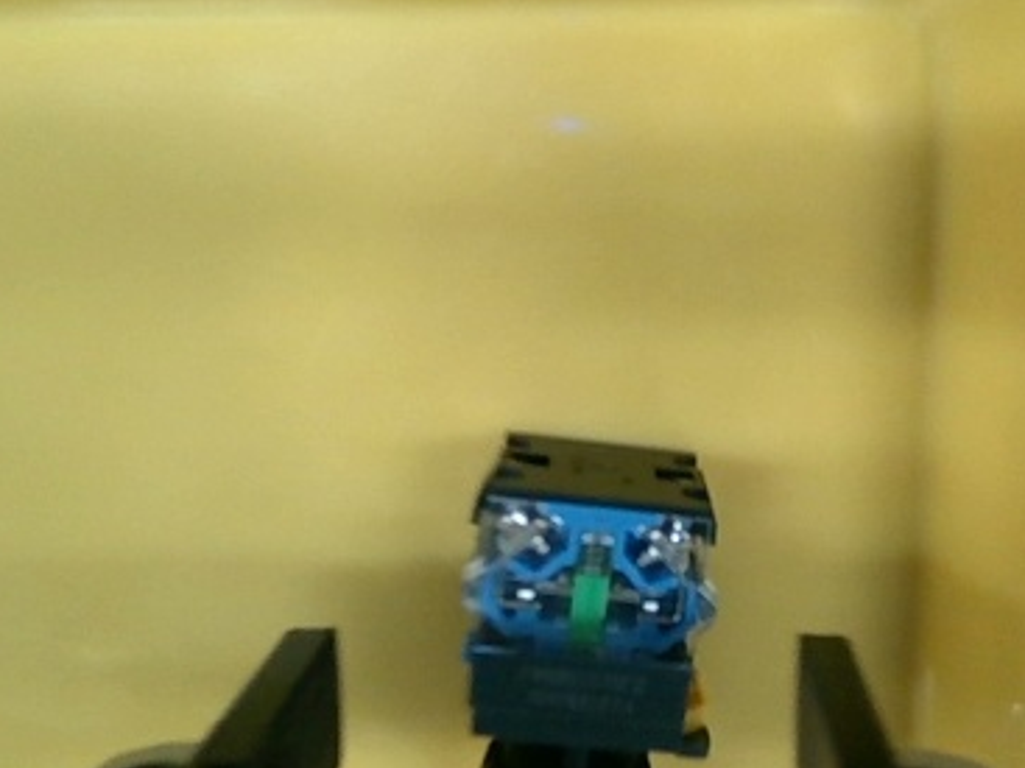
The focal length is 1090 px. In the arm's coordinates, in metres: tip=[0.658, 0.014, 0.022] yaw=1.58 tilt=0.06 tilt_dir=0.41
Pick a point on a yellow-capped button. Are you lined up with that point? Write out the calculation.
Yellow-capped button: at (582, 649)
Where the gripper would land: (575, 682)
Offset right in the picture ~ 0.001 m
Offset up in the picture ~ 0.008 m
Picture right, in the arm's axes = (cos(yaw), sin(yaw)) = (cos(1.58), sin(1.58)) = (-0.009, 1.000)
Picture up, in the arm's axes = (-sin(yaw), cos(yaw)) = (-1.000, -0.009)
Move = offset right * picture right + offset up * picture up = 0.001 * (-0.009, 1.000) + 0.008 * (-1.000, -0.009) = (-0.008, 0.001) m
Target = tip + move = (0.658, 0.014) + (-0.008, 0.001) = (0.650, 0.015) m
Length of the move = sqrt((-0.008)**2 + 0.001**2) = 0.008 m
Lined up (within 0.02 m)? 0.008 < 0.02, so yes
